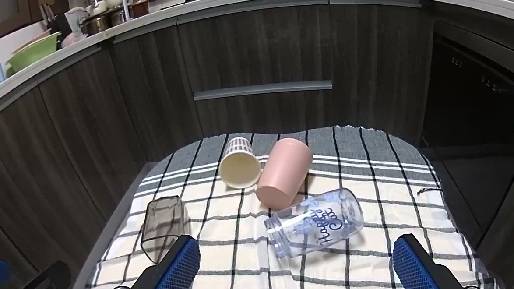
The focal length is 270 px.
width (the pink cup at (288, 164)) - 0.064 meters
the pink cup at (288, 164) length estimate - 0.119 meters
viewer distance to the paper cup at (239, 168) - 0.464 meters
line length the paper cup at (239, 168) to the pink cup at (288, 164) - 0.094 meters
